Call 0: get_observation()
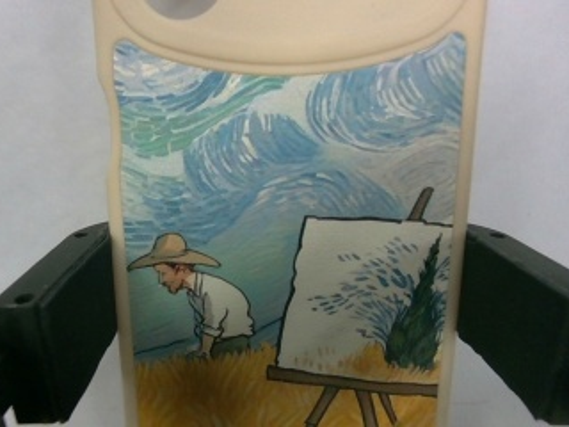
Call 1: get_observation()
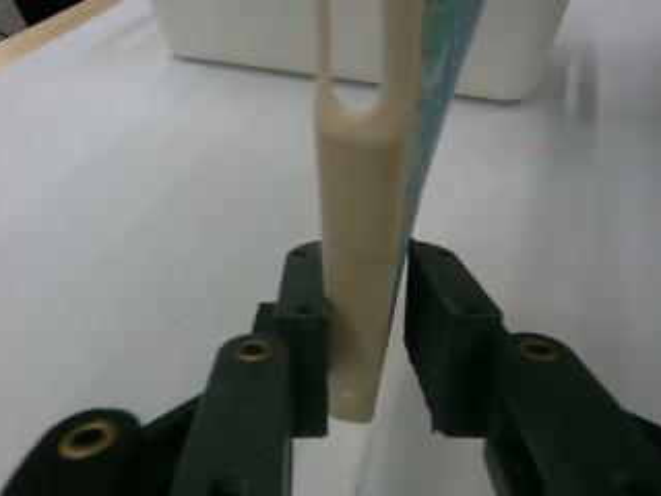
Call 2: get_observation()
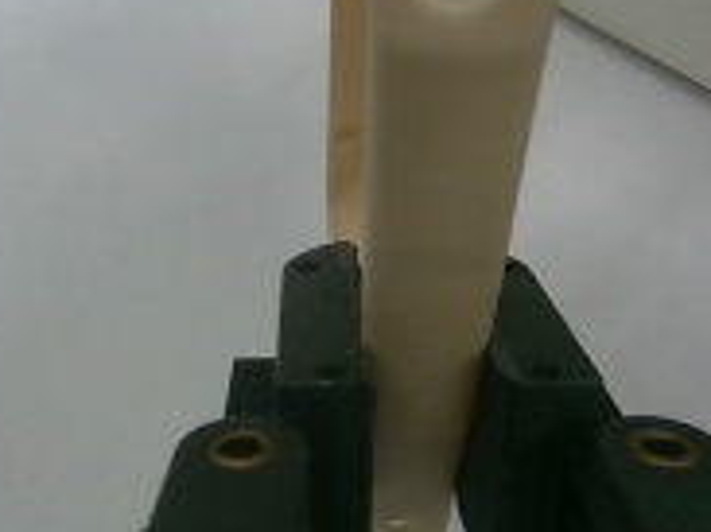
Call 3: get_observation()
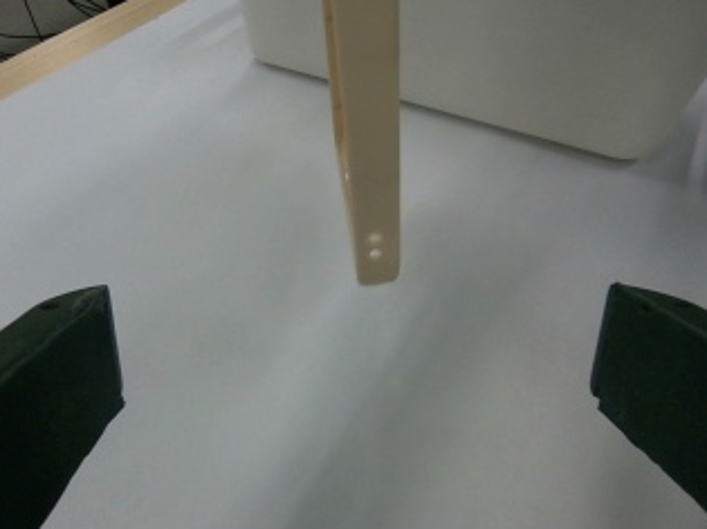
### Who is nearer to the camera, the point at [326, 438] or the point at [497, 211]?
point at [326, 438]

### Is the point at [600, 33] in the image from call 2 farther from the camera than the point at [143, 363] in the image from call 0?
yep

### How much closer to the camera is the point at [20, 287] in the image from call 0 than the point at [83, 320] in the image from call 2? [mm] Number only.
137

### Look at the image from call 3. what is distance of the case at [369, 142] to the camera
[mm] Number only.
111

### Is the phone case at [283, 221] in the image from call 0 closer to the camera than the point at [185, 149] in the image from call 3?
yep

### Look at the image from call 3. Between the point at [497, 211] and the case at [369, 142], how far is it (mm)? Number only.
166

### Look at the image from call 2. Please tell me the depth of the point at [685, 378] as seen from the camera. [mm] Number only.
216

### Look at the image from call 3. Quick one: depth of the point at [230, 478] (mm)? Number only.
168

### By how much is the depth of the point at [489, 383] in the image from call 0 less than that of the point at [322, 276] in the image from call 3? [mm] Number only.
107

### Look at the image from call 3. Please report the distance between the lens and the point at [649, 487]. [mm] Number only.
174

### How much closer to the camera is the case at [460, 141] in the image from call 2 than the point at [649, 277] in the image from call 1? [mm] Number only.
127

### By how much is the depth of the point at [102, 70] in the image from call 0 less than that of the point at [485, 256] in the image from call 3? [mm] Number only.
170

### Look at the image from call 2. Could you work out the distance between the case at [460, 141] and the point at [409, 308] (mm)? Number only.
19

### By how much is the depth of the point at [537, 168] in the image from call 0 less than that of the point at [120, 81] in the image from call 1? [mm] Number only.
205

